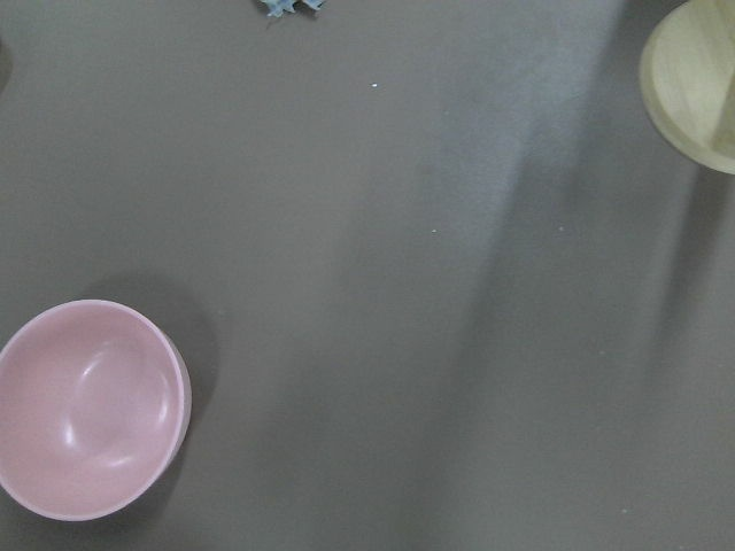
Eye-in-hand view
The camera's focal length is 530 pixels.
Prompt: Depth order question: does the point at (495,70) come after the point at (659,419) going away from the camera?
1) Yes 2) No
Response: 1

Prompt: Could you work out the distance between the point at (515,346) and the point at (495,70)?
1) 33.2 cm 2) 21.5 cm 3) 13.9 cm 4) 51.3 cm
Response: 2

Prompt: distance the point at (330,152) and the point at (659,419)
1) 30.2 cm 2) 16.1 cm
Response: 1

Prompt: Say the depth of the point at (515,346).
1) 15.5 cm 2) 24.1 cm 3) 57.9 cm 4) 37.3 cm
Response: 4

Prompt: From the camera, how far is the point at (6,227)?
1) 83.1 cm 2) 42.5 cm 3) 21.7 cm
Response: 2

Prompt: how far apart the point at (339,295) and the point at (6,227)
1) 193.8 cm 2) 52.9 cm 3) 101.2 cm 4) 27.6 cm
Response: 4

Prompt: Would the point at (207,194) be more than 90 cm from the camera in this shot?
1) No 2) Yes
Response: 1

